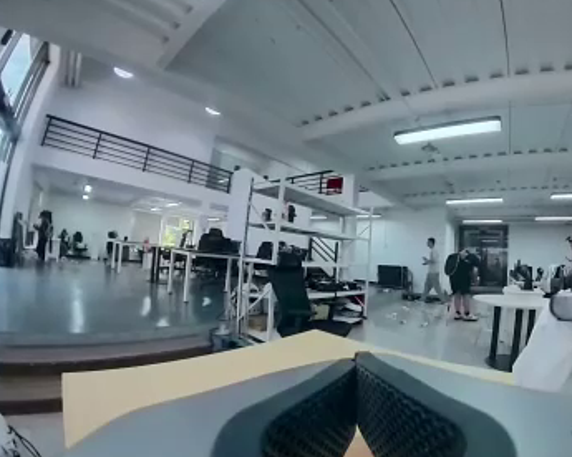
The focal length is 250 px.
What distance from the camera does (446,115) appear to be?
91.53 inches

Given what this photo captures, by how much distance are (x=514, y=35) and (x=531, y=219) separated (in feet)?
14.916

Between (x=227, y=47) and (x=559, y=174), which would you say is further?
(x=559, y=174)

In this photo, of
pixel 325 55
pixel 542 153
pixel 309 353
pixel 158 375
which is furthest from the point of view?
pixel 542 153

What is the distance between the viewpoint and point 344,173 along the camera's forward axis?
4139mm

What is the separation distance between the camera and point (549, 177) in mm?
2992

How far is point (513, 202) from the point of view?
3801 millimetres

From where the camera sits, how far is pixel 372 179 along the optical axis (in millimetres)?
4478

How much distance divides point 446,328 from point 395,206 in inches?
109.72

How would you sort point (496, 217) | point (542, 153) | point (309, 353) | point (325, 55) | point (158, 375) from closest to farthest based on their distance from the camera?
point (158, 375) → point (309, 353) → point (325, 55) → point (542, 153) → point (496, 217)

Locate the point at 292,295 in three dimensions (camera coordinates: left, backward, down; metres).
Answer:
(-0.047, -2.216, 0.602)

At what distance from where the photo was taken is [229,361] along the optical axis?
764mm

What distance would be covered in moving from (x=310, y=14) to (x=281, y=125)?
1.644 metres

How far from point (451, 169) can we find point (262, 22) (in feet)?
11.226

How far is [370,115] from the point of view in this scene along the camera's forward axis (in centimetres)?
251.1

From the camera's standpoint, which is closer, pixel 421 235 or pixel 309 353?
pixel 309 353

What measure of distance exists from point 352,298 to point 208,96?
131.73 inches

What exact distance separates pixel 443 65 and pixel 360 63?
737 millimetres

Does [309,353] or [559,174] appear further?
[559,174]

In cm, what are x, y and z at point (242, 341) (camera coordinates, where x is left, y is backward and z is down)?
(48.9, -255.4, 118.7)

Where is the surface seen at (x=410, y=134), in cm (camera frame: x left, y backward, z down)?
(-127.4, -234.3, -102.3)

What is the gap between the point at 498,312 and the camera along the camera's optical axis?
6.586 feet

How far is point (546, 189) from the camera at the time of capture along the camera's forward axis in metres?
3.327
